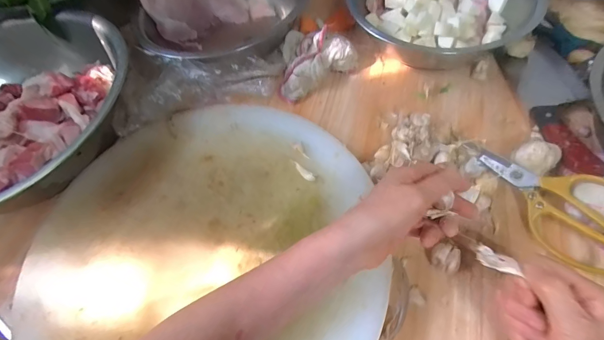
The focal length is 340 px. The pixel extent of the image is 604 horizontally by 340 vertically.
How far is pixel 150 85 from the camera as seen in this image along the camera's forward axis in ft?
1.661

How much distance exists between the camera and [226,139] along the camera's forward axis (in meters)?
0.458

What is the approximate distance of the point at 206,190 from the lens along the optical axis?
1.390 feet

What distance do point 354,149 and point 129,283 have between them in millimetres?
319

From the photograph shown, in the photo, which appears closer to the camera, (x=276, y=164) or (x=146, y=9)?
(x=276, y=164)

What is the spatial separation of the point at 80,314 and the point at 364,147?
1.269ft

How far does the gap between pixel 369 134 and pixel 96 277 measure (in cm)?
38.1

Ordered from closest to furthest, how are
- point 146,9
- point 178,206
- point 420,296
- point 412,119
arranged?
point 420,296, point 178,206, point 412,119, point 146,9

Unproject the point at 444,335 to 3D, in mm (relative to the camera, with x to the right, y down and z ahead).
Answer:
(146, 169, 344)

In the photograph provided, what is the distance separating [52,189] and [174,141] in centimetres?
17.3

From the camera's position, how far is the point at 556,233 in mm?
383

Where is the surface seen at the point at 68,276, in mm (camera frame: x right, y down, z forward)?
(-263, 120, 384)

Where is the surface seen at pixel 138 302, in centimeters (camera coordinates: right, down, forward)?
(-17.5, 14.2, 36.4)

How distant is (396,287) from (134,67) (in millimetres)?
438

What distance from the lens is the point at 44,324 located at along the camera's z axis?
36.2cm

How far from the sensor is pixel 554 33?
0.516m

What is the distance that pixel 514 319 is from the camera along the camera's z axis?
285 mm

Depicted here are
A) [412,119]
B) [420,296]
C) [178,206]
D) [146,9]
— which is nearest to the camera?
[420,296]

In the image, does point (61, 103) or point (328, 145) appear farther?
point (61, 103)

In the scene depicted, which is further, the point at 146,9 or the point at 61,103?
the point at 146,9

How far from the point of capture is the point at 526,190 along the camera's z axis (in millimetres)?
393

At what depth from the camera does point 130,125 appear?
1.582 feet

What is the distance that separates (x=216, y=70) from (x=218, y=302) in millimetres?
328
